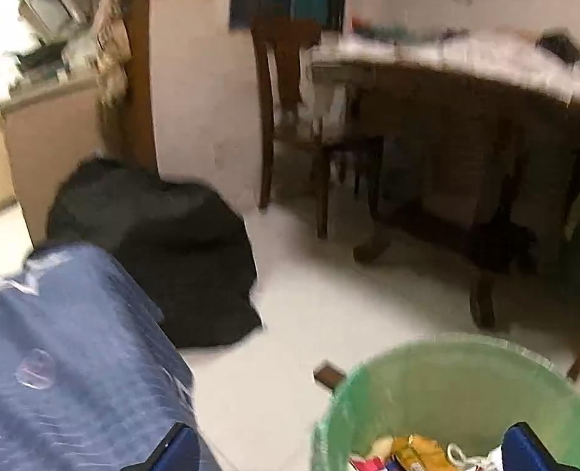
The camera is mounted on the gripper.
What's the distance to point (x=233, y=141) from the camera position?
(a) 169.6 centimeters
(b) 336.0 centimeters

(a) 169.6 centimeters

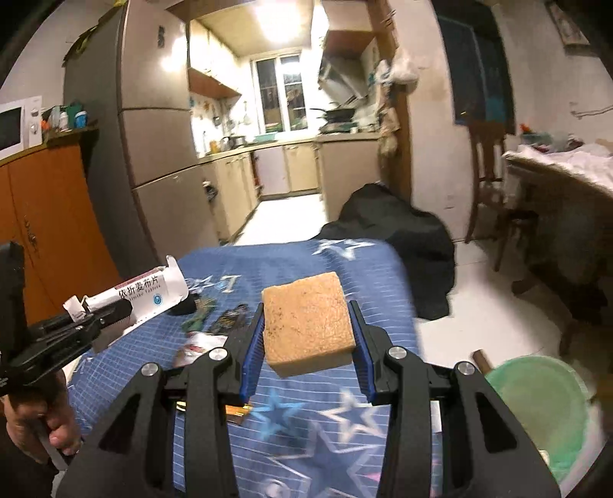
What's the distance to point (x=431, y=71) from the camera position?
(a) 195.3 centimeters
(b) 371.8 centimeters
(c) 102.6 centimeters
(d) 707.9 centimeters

(c) 102.6 centimeters

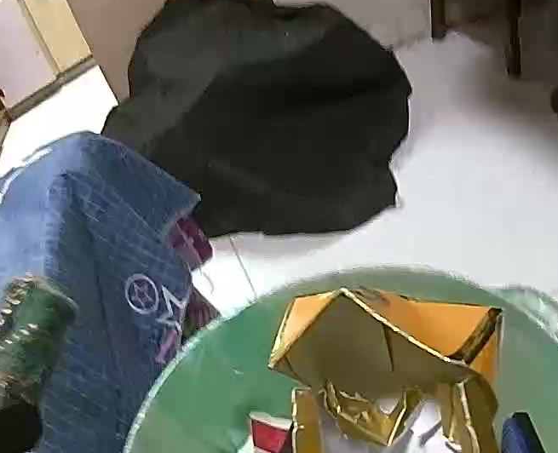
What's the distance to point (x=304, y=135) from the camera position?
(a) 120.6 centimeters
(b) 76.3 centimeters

(a) 120.6 centimeters

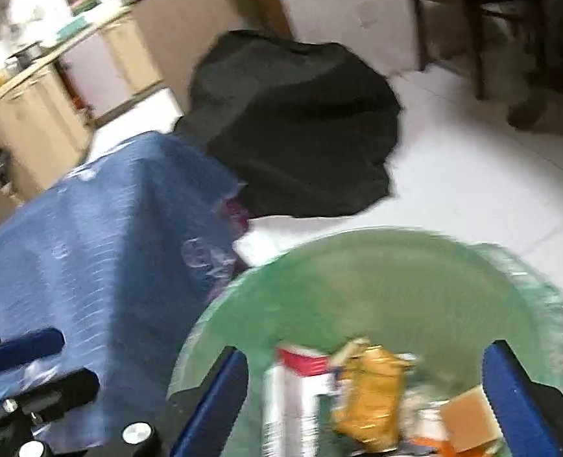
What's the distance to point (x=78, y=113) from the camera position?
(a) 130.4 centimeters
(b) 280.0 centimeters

(b) 280.0 centimeters

